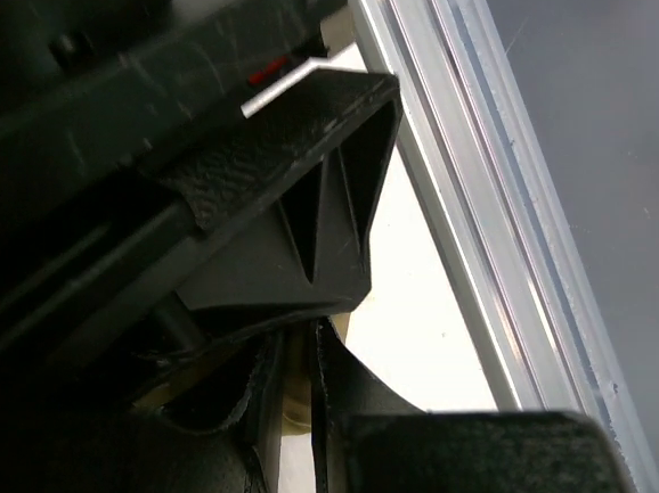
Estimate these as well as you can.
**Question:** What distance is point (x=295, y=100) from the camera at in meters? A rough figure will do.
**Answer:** about 0.08 m

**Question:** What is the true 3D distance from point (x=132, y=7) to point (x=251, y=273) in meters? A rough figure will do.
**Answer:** about 0.05 m

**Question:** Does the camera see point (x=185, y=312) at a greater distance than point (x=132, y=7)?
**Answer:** yep

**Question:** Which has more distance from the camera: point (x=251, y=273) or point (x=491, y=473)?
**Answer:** point (x=251, y=273)

